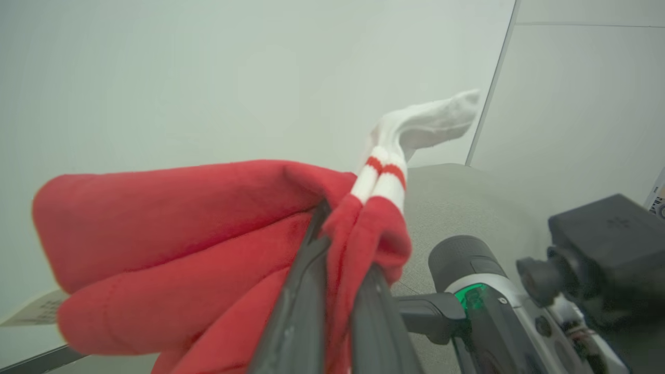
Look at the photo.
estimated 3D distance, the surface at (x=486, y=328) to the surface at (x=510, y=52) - 118.2 centimetres
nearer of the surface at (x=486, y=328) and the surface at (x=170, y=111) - the surface at (x=486, y=328)
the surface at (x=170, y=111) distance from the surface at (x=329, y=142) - 42.8 centimetres
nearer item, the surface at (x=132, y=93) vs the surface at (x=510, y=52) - the surface at (x=132, y=93)
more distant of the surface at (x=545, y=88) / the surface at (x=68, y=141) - the surface at (x=545, y=88)
